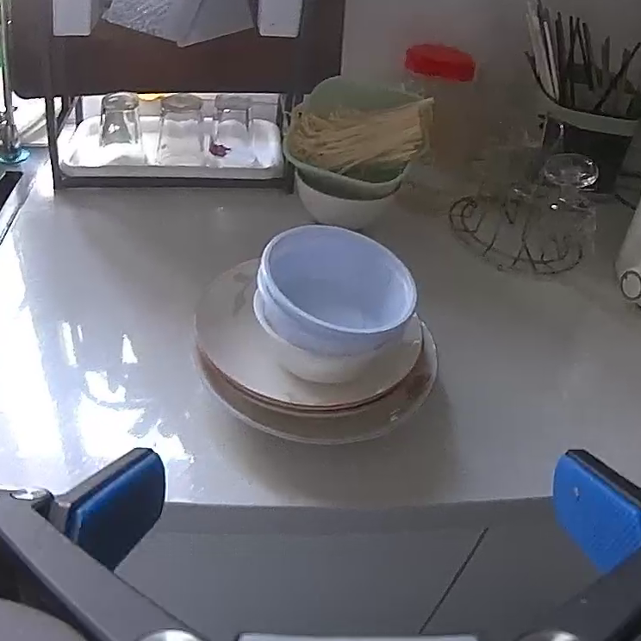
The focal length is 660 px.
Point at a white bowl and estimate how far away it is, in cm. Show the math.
Location: (354, 210)
Endpoints: (300, 199), (385, 211)
Apparent span = √((385 - 300)² + (211 - 199)²) = 86 px
True span ≈ 9.0 cm
Depth = focal length × true span / apparent span = 660 × 9.0 / 86 = 69.1 cm
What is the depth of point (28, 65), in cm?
68.1
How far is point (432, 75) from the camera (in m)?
0.774
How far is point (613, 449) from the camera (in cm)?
53.4
